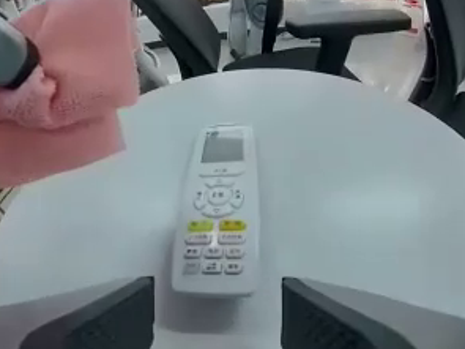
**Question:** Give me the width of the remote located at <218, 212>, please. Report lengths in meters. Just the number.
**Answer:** 0.051

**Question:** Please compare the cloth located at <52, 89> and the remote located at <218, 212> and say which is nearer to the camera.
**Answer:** cloth

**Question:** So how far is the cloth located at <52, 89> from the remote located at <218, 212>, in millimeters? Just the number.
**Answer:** 117

